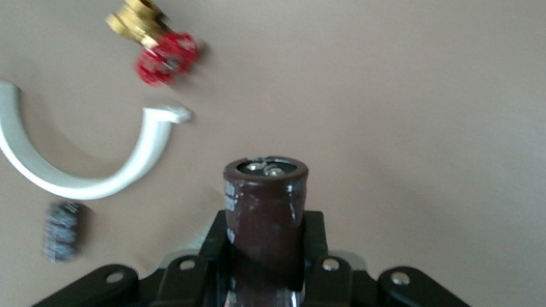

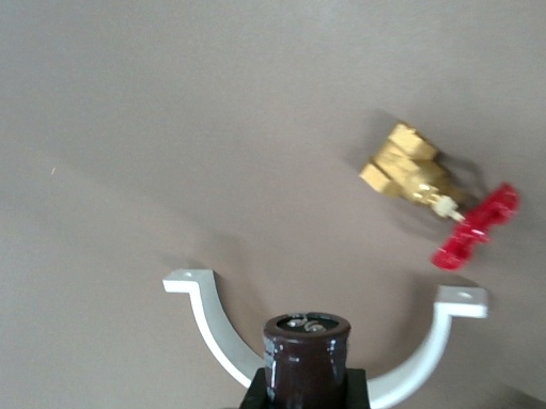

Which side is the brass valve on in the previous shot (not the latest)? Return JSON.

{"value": "left"}

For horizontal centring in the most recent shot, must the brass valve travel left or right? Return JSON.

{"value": "left"}

